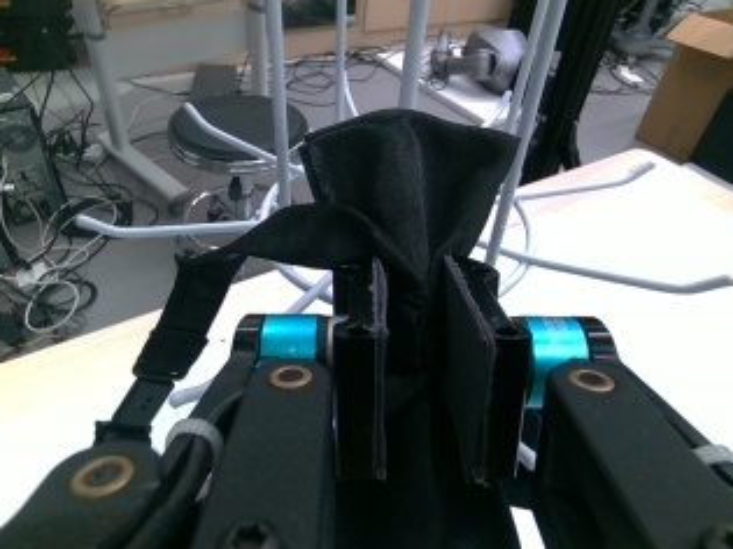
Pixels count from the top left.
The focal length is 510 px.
1. which one closer to camera, the point at [631, 473] or the point at [438, 485]? Reply in plain English.
Pretty sure it's the point at [631, 473].
2. Give the pixel coordinates of the black cloth strip.
[399, 187]
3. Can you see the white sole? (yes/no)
No.
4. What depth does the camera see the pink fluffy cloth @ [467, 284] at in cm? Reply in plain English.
I can't answer that: there isn't a pink fluffy cloth in the photo.
